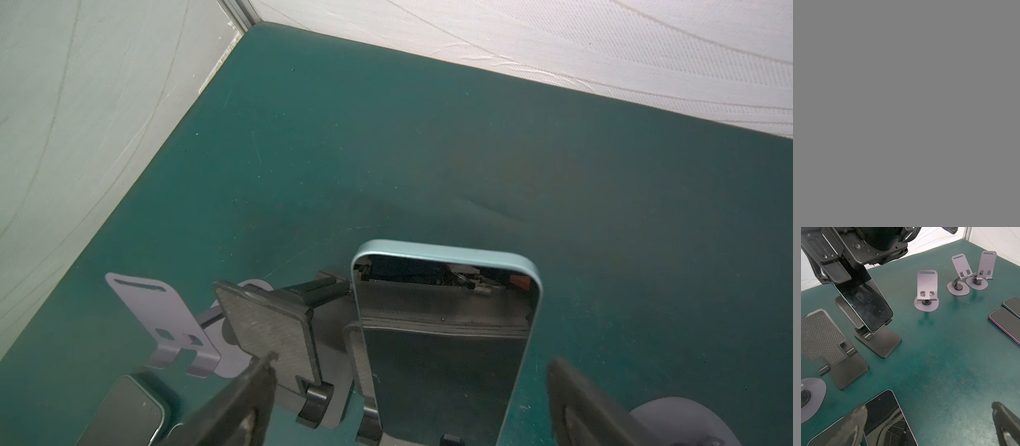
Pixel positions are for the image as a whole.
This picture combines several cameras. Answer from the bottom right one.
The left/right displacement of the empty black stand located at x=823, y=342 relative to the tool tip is 7.5 inches to the left.
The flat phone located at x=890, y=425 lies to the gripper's left.
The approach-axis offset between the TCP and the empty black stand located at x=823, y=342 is 5.8 inches.
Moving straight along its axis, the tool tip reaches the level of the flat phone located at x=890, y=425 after 3.3 inches.
